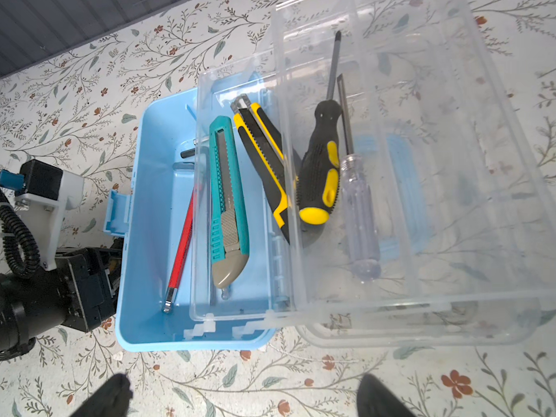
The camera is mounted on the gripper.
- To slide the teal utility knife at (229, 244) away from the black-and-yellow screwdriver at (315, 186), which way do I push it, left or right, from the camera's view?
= left
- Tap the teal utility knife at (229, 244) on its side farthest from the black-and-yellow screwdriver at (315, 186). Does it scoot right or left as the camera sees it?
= right
